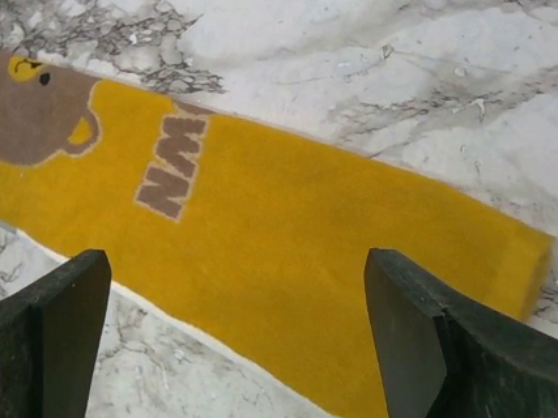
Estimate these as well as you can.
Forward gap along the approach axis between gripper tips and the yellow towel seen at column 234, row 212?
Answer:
Looks like 11.9 cm.
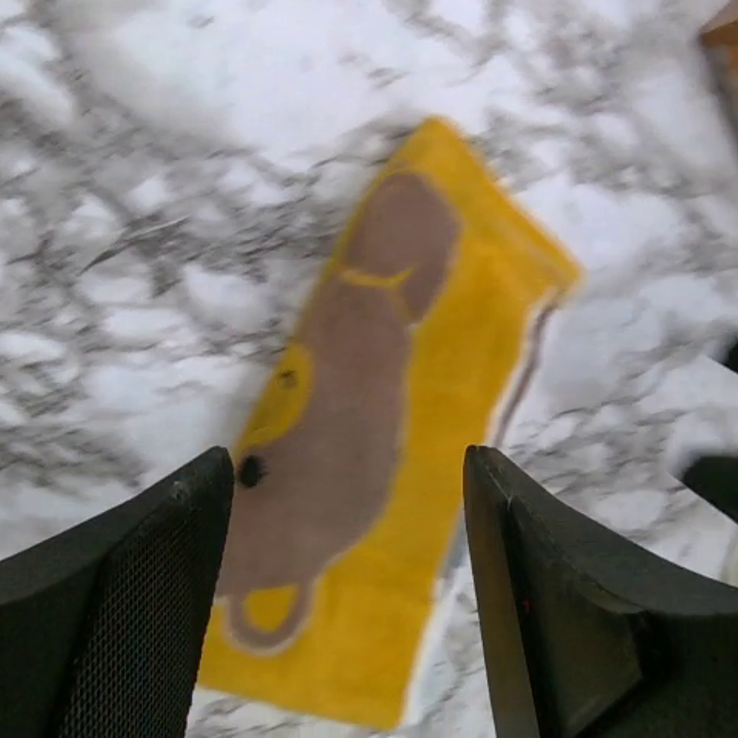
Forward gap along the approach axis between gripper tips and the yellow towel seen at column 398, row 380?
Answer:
Looks like 10.1 cm.
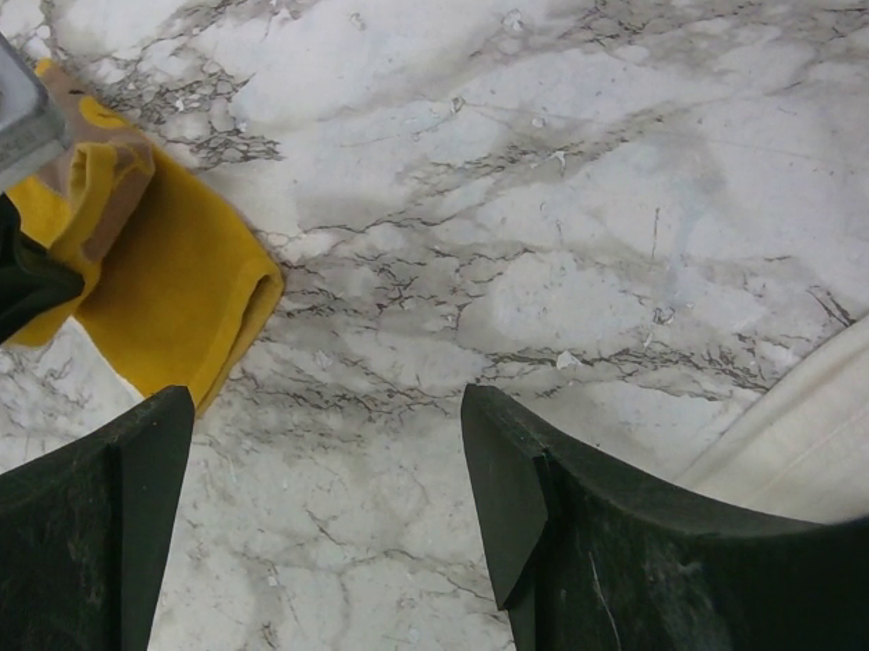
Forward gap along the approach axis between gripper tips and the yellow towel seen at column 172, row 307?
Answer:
Looks like 15.5 cm.
